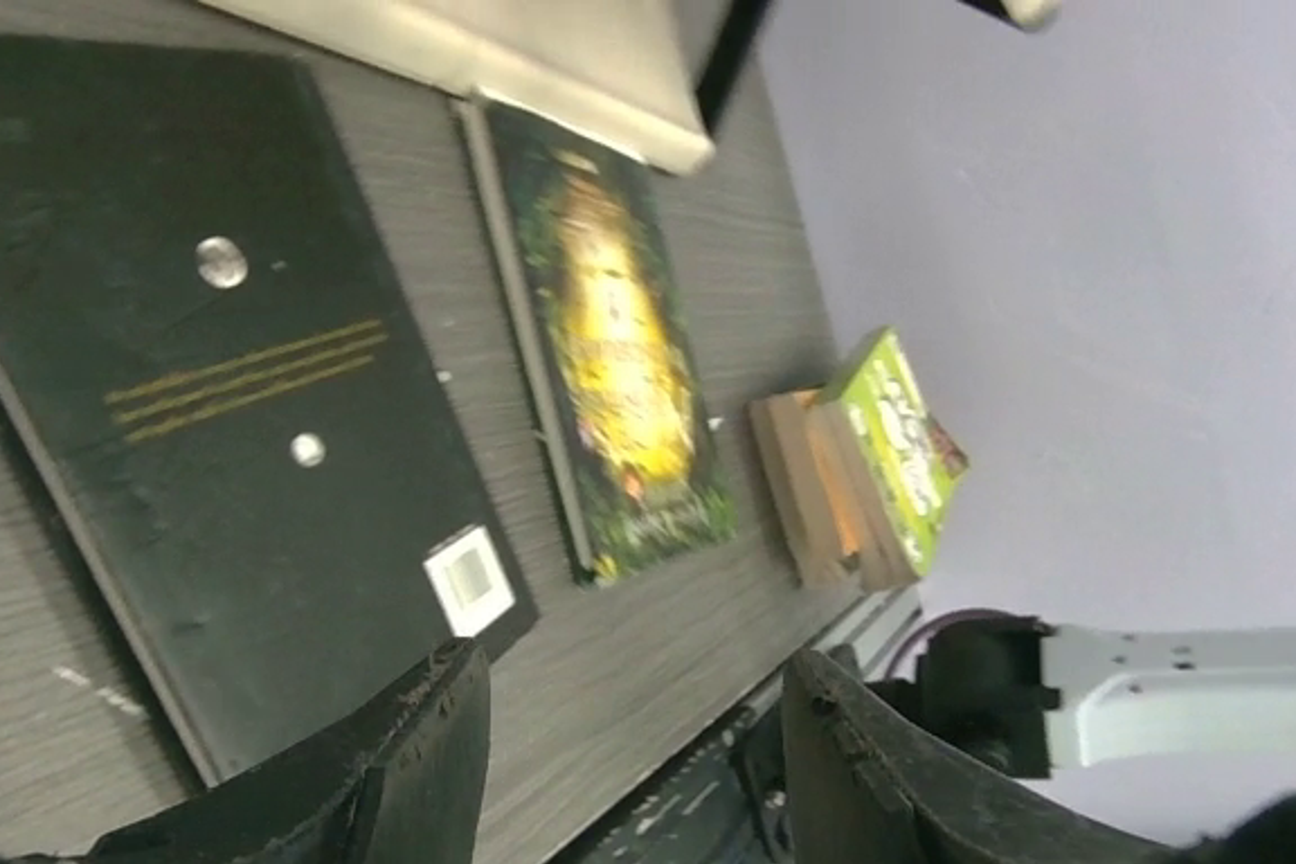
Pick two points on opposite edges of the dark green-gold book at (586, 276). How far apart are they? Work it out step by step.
Actual size ≈ 21.6 cm
Edges: (547, 120), (658, 560)
Apparent size = √((658 - 547)² + (560 - 120)²) = 454 px
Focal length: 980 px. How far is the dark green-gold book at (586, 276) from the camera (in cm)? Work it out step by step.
Distance from the camera = focal length · actual size / apparent size = 980 · 21.6 / 454 = 46.6 cm
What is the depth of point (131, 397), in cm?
24.8
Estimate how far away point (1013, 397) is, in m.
0.782
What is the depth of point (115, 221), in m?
0.254
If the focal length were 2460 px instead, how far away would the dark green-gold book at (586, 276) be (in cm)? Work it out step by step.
Distance from the camera = focal length · actual size / apparent size = 2460 · 21.6 / 454 = 117.0 cm
